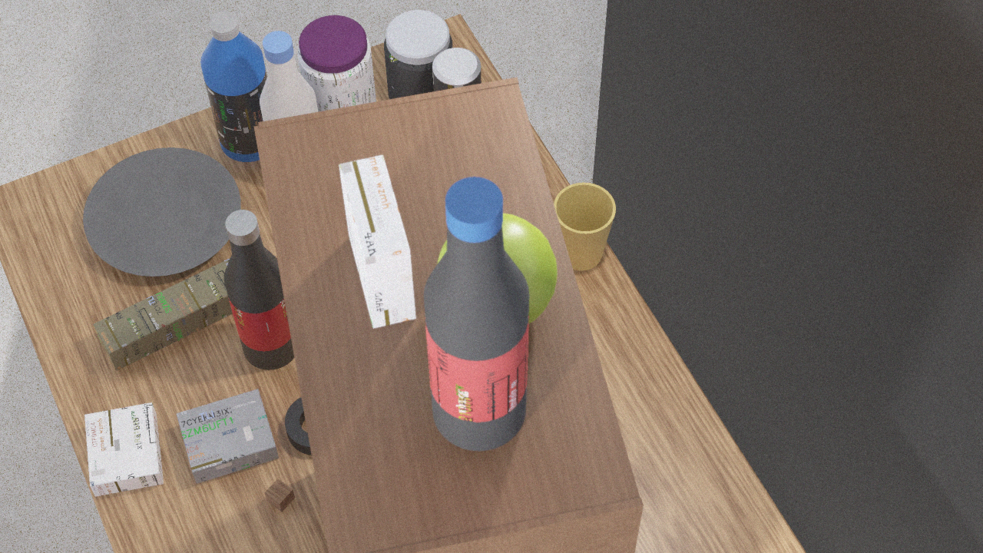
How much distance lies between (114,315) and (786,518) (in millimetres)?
1015

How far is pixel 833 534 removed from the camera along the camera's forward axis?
206.6 centimetres

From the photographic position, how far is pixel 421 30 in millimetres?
1777

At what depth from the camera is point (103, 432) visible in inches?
63.15

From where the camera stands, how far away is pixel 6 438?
2.419 meters

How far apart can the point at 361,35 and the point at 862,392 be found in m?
0.698

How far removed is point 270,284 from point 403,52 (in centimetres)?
35.1

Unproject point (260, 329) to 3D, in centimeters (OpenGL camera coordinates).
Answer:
(-23.3, -5.4, -160.2)

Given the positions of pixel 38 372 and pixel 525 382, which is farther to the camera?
pixel 38 372

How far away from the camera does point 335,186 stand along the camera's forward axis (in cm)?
110.9

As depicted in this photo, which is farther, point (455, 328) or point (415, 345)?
point (415, 345)

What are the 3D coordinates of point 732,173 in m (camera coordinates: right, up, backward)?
(0.292, 0.125, -1.919)

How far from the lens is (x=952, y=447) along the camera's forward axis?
5.468 feet

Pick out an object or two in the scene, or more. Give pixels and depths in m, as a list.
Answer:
- cup (584, 216): 1.731 m
- plate (160, 211): 1.778 m

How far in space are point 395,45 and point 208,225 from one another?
0.289m

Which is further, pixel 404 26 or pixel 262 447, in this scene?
pixel 404 26

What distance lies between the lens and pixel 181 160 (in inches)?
70.88

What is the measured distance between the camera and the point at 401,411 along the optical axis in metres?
1.013
